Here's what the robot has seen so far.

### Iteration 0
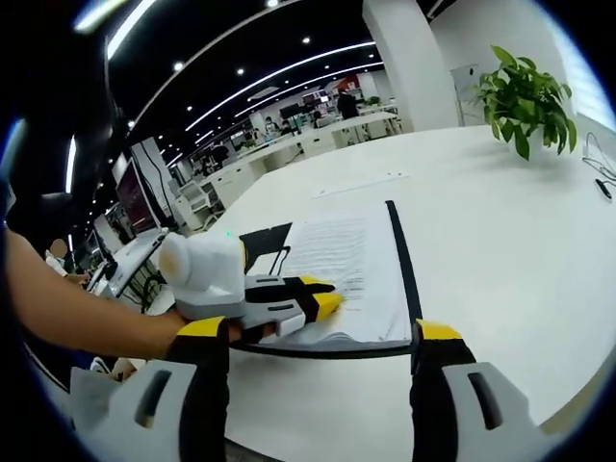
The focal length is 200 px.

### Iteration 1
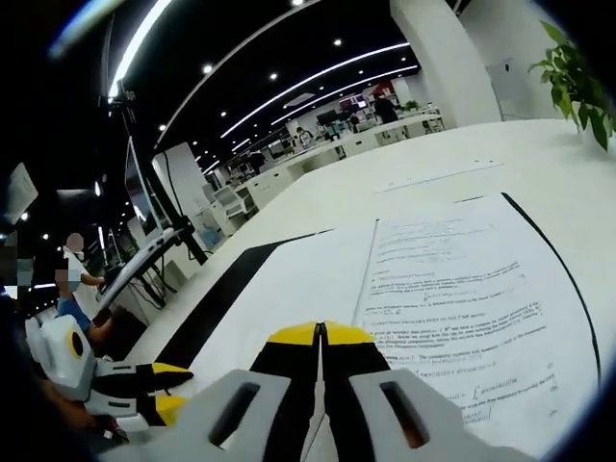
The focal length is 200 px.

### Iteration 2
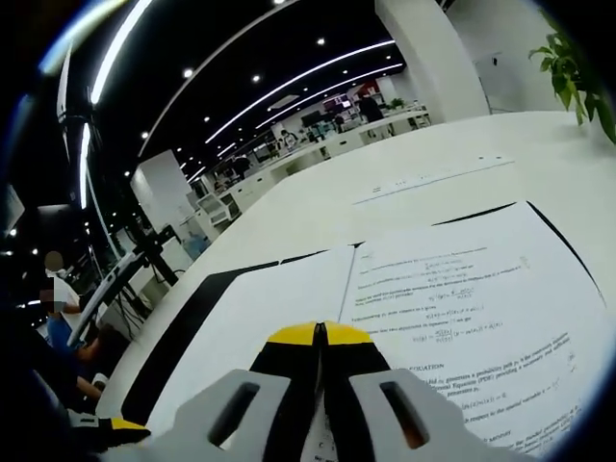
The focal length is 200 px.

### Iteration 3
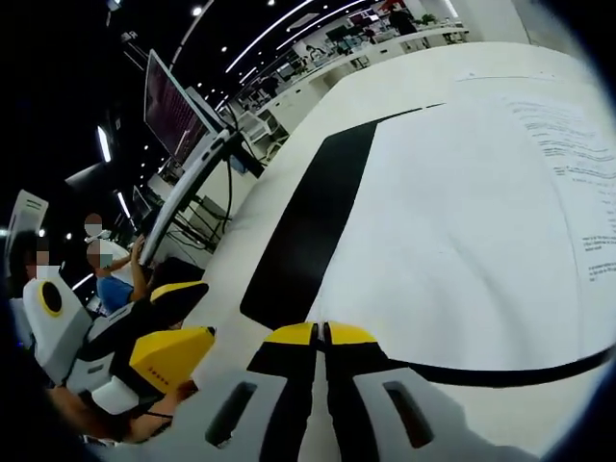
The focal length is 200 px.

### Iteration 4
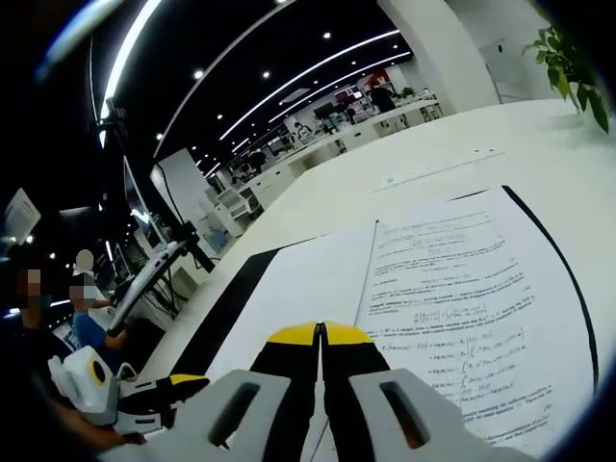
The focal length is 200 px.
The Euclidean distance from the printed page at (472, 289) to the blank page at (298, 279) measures twenty centimetres.
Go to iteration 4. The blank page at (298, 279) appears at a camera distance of twenty-six centimetres.
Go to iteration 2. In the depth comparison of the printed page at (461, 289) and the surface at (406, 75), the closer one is the printed page at (461, 289).
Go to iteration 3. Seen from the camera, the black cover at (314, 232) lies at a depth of twenty-one centimetres.
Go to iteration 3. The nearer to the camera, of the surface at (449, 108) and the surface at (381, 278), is the surface at (381, 278).
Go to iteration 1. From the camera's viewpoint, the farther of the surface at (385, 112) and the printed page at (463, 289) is the surface at (385, 112).
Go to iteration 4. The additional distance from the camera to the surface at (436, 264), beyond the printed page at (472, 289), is four centimetres.
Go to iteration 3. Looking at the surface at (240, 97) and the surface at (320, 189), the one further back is the surface at (240, 97).
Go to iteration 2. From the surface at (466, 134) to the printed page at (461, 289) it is fifty-four centimetres.
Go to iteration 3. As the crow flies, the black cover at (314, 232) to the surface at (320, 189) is seven centimetres.
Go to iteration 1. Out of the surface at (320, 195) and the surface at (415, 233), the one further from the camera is the surface at (320, 195).
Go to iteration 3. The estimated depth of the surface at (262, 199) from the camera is thirty-four centimetres.
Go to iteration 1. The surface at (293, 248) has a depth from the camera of thirty-two centimetres.
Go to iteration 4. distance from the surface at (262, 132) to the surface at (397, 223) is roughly six hundred twenty-two centimetres
